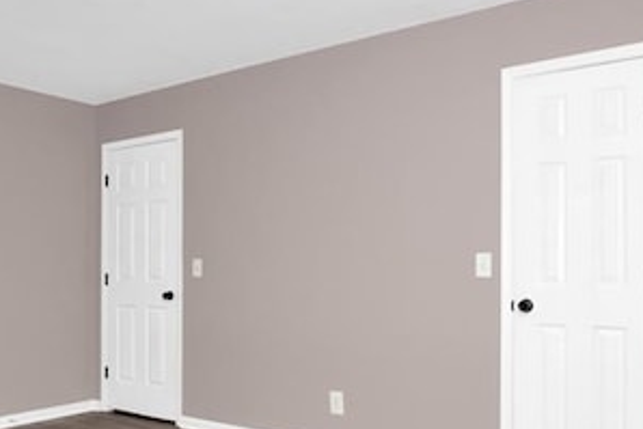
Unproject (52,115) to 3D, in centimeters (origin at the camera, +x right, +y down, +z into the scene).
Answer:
(-212, -77, 523)

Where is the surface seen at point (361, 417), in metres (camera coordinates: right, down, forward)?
(0.23, 1.22, 3.99)

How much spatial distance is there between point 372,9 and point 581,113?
46.5 inches

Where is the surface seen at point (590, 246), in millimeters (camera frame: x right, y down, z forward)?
(1279, 169, 3414)

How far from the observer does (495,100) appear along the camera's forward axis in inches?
146

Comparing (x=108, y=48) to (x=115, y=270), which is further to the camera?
(x=115, y=270)

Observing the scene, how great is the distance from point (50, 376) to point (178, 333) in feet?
3.69

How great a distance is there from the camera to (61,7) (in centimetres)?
354

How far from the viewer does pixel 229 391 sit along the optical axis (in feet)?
14.9

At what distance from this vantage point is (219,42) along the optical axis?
415cm

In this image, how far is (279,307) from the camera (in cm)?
439

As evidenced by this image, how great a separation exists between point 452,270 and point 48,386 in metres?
3.24

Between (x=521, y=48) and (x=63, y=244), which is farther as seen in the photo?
(x=63, y=244)

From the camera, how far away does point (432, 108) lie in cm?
391

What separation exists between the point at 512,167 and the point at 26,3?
2640mm

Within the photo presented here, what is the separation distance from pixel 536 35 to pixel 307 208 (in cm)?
161

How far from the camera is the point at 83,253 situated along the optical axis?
537 cm

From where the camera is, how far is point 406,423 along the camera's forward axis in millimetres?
3825

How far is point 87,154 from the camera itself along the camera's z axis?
5463 millimetres

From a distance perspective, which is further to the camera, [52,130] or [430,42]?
[52,130]

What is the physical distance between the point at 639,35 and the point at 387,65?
130 centimetres
